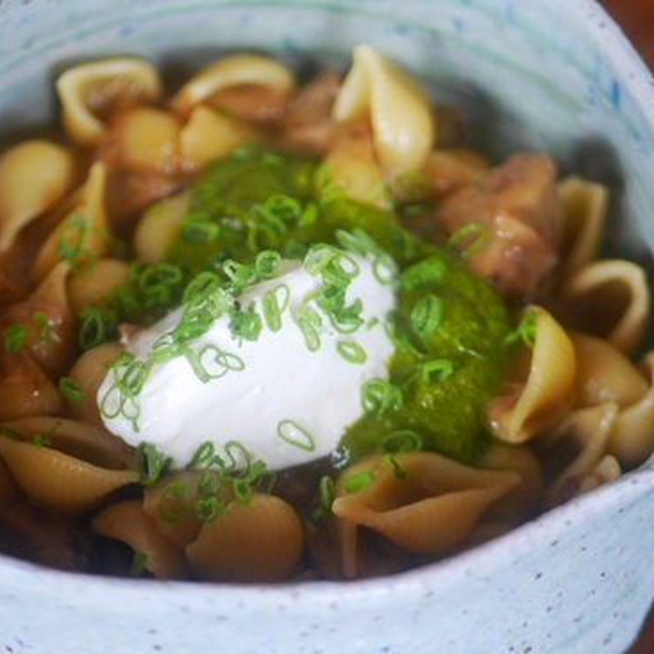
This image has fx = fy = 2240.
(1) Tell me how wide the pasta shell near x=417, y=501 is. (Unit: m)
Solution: Approximately 0.016 m.
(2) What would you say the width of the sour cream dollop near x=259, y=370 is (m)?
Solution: 0.029 m wide.
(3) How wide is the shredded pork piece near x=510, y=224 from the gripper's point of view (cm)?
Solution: That'd be about 2.4 cm.
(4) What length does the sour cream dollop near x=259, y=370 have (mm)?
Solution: Looks like 51 mm.
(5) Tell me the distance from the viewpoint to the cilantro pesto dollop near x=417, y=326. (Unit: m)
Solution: I'd estimate 0.375 m.
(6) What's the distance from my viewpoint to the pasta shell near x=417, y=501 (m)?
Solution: The camera is 0.359 m from the pasta shell near x=417, y=501.
